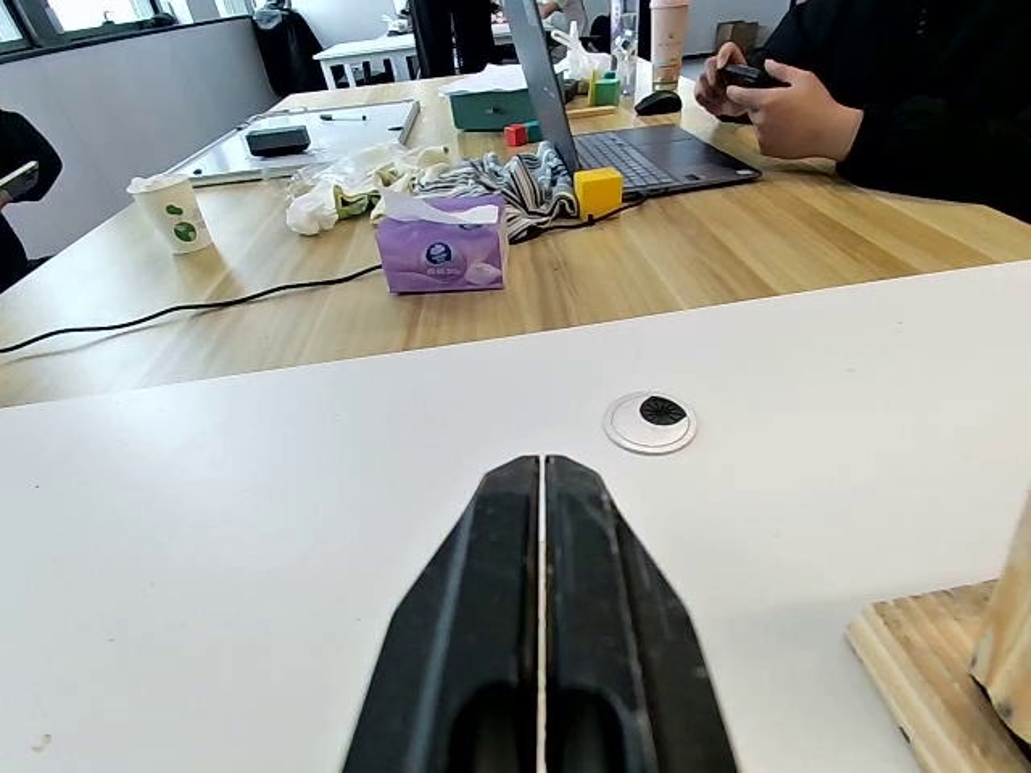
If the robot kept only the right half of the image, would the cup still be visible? No
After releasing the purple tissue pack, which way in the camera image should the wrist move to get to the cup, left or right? Left
